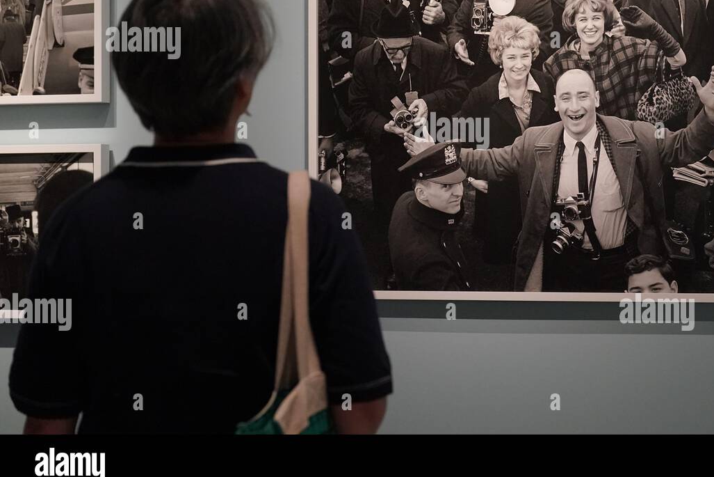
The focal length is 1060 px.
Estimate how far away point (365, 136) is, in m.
2.318
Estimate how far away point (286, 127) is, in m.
2.366
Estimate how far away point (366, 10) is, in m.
2.321
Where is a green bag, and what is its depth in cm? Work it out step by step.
Location: (295, 338)
Endpoints: (293, 432), (300, 171)
Apparent span = sqrt((300 - 293)^2 + (432 - 171)^2) = 261 px
Real span ≈ 35.6 cm
Depth = focal length * real span / apparent span = 1060 * 35.6 / 261 = 144.6 cm
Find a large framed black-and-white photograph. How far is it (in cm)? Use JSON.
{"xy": [586, 111], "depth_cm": 226.3}
